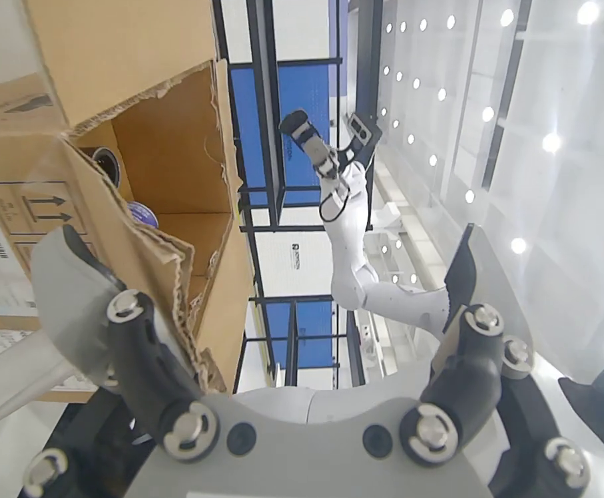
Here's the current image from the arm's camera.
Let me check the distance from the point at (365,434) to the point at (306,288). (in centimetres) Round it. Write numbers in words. Four hundred thirteen centimetres.
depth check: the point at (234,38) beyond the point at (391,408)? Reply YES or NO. YES.
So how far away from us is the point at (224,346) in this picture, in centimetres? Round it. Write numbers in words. Forty centimetres.
